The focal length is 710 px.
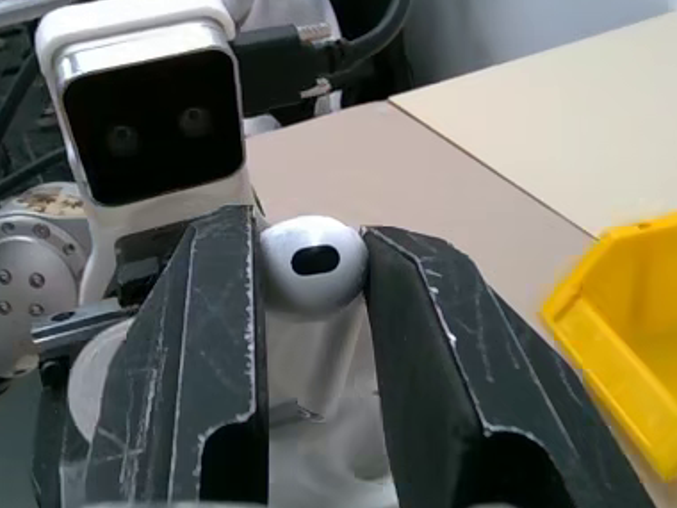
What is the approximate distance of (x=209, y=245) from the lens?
0.08m

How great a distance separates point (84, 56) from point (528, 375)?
0.381ft

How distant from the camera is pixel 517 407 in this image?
0.07 metres

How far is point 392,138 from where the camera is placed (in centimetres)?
70.0

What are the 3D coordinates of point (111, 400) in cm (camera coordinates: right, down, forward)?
(-2.1, 1.3, 6.3)

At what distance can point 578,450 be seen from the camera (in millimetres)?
65

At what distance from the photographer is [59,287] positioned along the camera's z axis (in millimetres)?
230

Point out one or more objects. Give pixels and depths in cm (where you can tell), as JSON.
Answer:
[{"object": "case", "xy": [325, 439]}, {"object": "earbuds", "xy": [309, 266], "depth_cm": 9.7}]

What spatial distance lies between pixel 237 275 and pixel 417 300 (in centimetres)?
1.9

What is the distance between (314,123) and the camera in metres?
0.75

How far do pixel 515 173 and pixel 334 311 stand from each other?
0.53 m

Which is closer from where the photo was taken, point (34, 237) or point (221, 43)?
point (221, 43)

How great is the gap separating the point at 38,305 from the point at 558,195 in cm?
43.1

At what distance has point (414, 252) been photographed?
8.5cm

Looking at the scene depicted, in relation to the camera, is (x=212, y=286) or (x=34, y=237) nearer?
(x=212, y=286)

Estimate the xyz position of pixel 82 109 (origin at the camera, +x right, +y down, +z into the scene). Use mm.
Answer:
(-55, -31, 145)

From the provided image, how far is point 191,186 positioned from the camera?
170 millimetres

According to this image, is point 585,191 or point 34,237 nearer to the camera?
point 34,237
